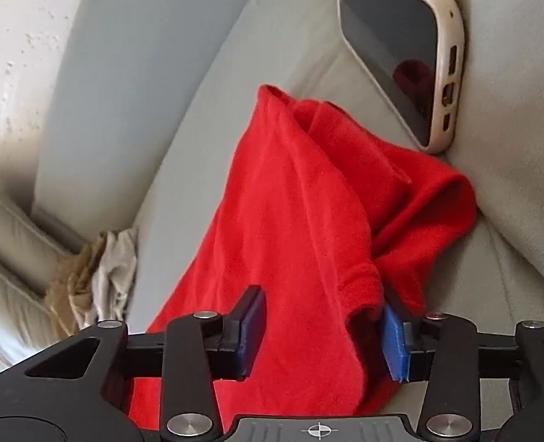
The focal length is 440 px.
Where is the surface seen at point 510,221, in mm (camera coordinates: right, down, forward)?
(87, 1, 145)

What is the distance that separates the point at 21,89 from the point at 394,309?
0.981m

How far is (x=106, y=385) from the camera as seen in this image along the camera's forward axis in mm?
73

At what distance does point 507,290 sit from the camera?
5.69 inches

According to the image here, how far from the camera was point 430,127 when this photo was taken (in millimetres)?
187

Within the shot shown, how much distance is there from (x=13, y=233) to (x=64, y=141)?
0.320 m

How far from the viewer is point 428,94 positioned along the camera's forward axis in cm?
18.1

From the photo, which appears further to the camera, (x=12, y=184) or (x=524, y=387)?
(x=12, y=184)

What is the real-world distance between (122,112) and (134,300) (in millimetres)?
321

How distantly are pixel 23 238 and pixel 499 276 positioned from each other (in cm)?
107.1

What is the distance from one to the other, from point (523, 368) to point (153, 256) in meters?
0.591

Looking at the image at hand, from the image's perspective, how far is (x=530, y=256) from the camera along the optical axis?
13.4 cm

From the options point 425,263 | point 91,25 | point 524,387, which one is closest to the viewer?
point 524,387

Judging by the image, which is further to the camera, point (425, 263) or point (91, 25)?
point (91, 25)

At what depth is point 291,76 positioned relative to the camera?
1.191ft

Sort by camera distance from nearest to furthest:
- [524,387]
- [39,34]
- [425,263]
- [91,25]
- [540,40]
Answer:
[524,387] < [540,40] < [425,263] < [91,25] < [39,34]

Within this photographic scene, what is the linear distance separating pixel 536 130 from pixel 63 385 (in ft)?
0.476

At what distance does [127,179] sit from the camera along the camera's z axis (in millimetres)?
831

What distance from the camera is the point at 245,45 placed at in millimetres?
495

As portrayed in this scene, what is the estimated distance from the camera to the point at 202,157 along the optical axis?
52.1cm

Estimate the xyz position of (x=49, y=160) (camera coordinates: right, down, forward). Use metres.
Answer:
(-0.493, -0.125, 0.875)

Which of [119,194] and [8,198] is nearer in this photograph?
[119,194]

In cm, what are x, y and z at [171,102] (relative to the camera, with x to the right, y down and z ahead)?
(-16.7, -19.0, 68.9)
